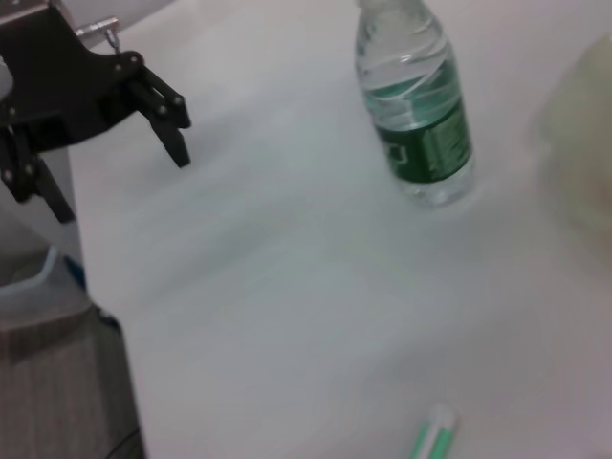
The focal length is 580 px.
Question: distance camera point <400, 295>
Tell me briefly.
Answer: From the lens, point <400, 295> is about 389 millimetres away.

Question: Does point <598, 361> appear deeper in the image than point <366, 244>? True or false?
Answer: false

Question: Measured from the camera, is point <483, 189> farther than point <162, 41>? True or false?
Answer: false

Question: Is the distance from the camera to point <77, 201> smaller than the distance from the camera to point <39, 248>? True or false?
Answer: true

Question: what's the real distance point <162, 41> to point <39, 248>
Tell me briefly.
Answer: Going straight from point <162, 41> to point <39, 248> covers 809 millimetres.

